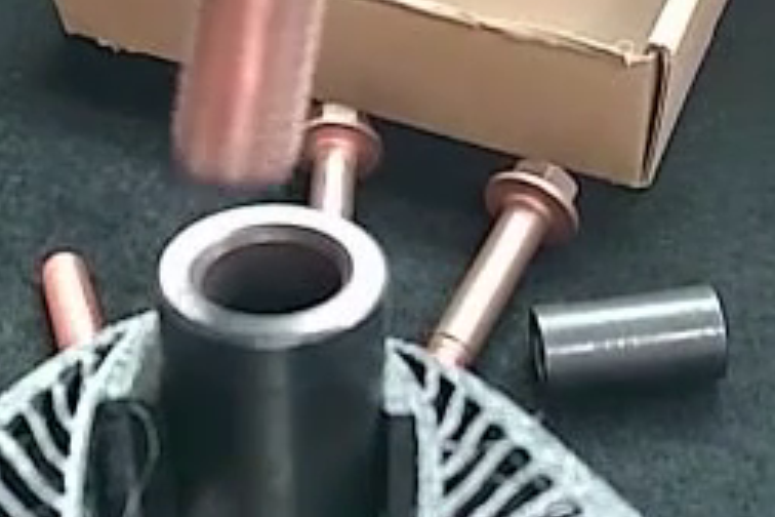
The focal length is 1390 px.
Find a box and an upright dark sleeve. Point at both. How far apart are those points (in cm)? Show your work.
Box: pixel (410, 56), depth: about 30.8 cm
Upright dark sleeve: pixel (272, 438), depth: about 11.4 cm
Difference across the image: about 5.0 cm
Depth difference = 30.8 - 11.4 = 19.4 cm
Straight-line distance = sqrt(difference across the image^2 + depth difference^2) = sqrt(5.0^2 + 19.4^2) = 20.0 cm
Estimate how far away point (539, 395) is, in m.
0.278
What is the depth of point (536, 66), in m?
0.294
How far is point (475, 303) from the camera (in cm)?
28.5
